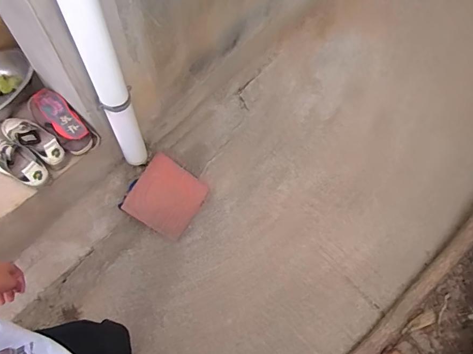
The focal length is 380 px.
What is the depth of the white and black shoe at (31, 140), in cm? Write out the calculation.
Opposite edges: (4, 121), (64, 159)
Actual size across the view ≈ 20.4 cm
Size in pixels = √((64 − 4)² + (159 − 121)²) = 71 px
Depth = focal length × actual size / size in pixels = 380 × 20.4 / 71 = 109.2 cm
